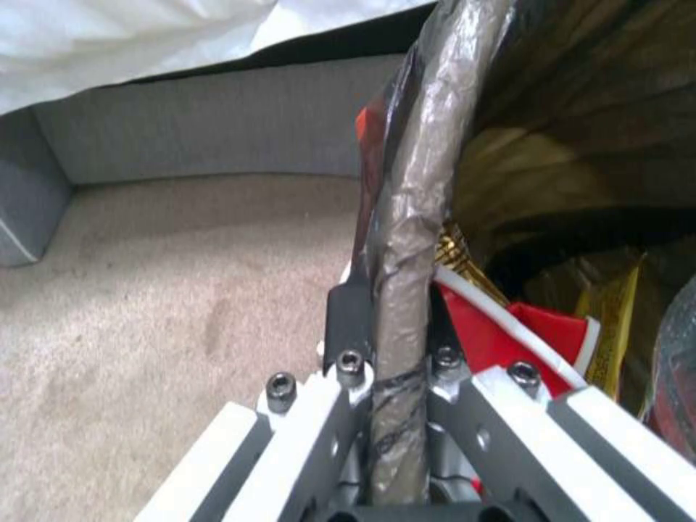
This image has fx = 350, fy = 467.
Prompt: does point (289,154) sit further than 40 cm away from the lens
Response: yep

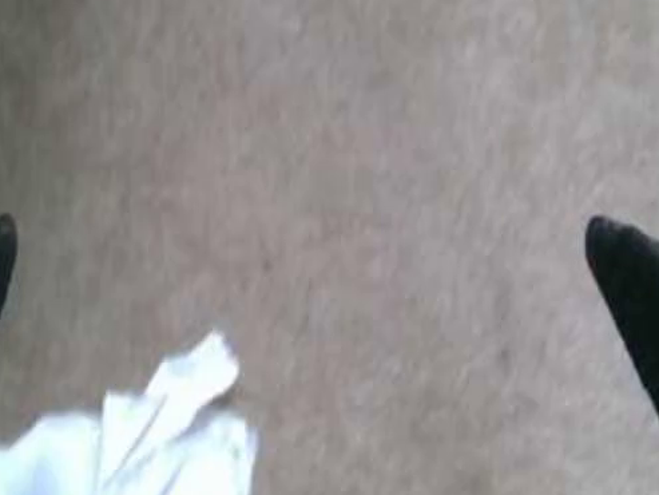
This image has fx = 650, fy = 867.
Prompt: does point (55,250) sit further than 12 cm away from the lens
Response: yep

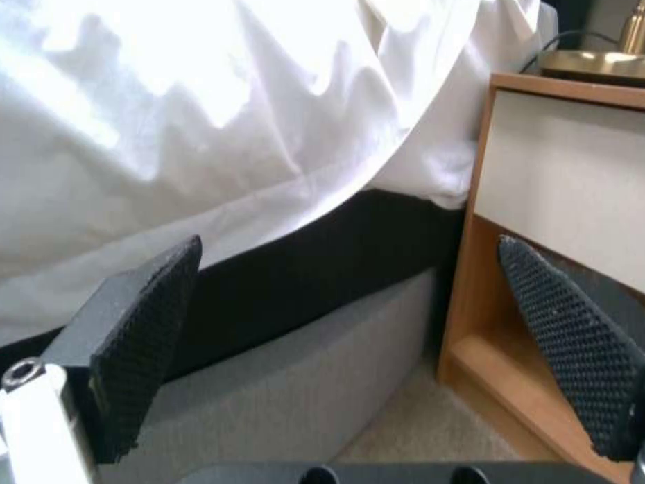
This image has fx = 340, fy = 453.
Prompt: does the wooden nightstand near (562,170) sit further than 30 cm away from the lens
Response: yep

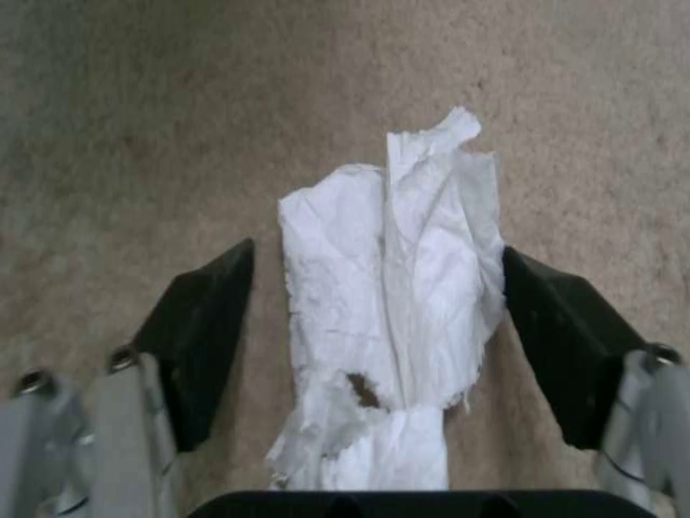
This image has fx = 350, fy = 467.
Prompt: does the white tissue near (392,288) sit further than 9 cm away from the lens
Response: yep

